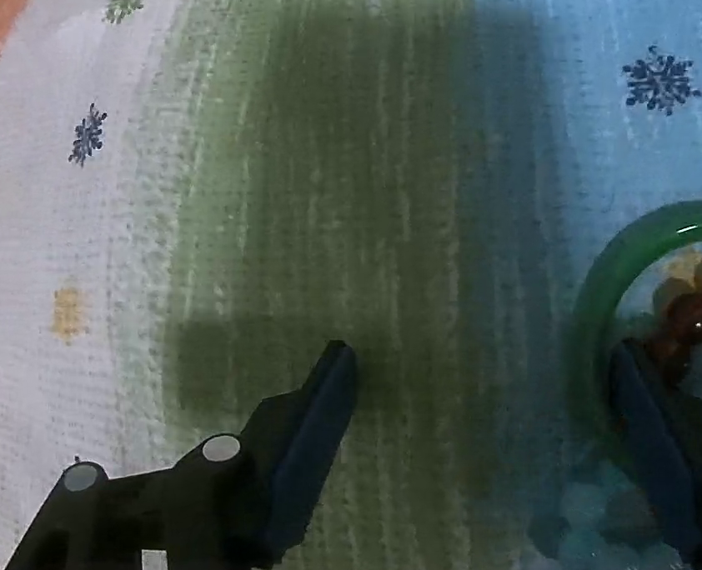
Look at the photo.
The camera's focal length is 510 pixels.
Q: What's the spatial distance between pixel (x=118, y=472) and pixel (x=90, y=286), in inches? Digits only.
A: 2
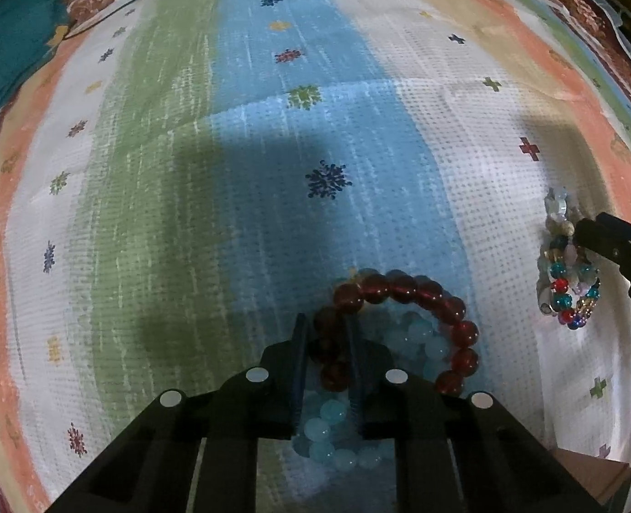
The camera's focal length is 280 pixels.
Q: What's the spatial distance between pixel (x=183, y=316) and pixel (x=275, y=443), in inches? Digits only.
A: 3
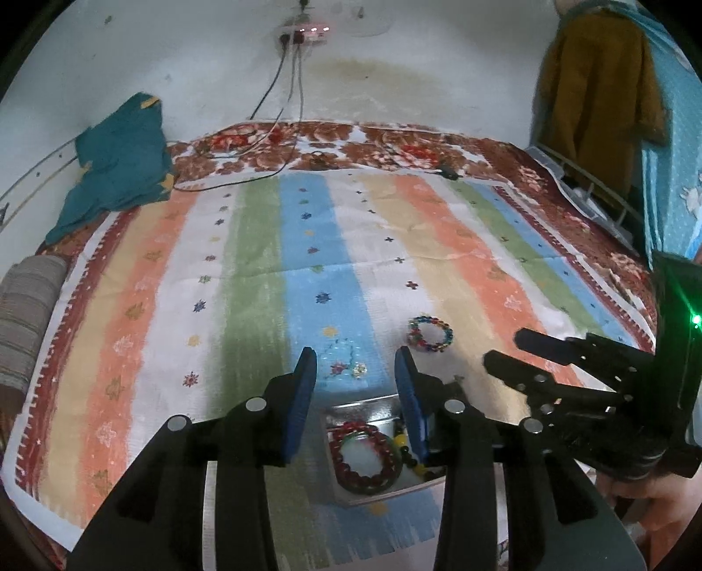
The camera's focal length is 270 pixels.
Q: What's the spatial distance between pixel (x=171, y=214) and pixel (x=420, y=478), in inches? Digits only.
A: 27
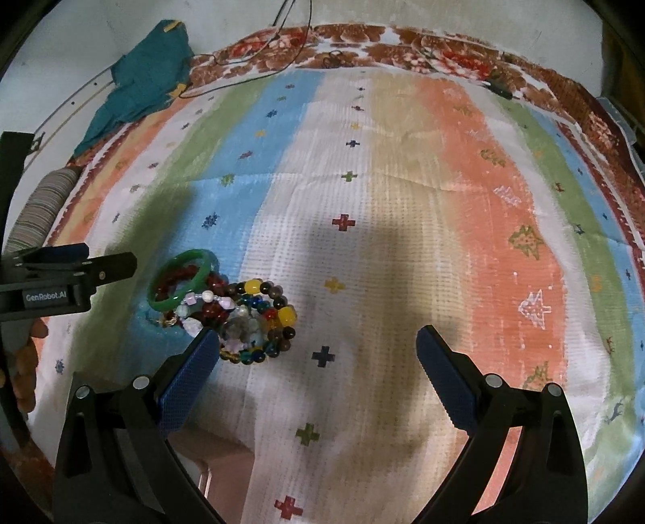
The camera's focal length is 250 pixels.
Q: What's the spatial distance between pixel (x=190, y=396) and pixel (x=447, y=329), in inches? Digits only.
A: 7
